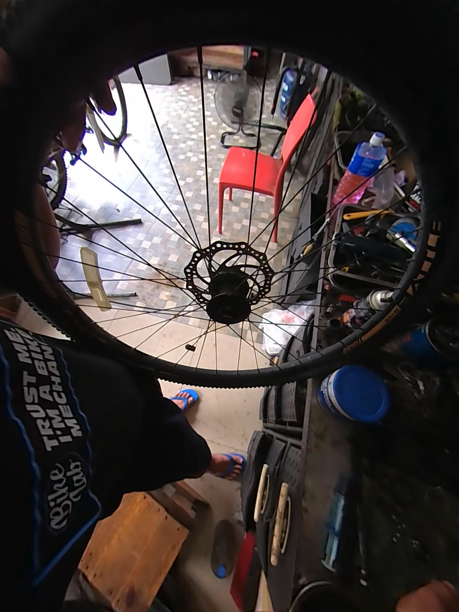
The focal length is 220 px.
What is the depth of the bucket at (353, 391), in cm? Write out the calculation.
Opposite edges: (317, 394), (388, 394)
Real size ≈ 14.7 cm
Size in the image = 388 - 317 = 71 px
Depth = focal length × real size / size in the image = 220 × 14.7 / 71 = 45.5 cm
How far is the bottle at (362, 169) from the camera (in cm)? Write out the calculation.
Opposite edges: (380, 132), (344, 204)
Real size ≈ 25.3 cm
Size in the image = √((380 - 344)² + (204 - 132)²) = 80 px
Depth = focal length × real size / size in the image = 220 × 25.3 / 80 = 69.6 cm
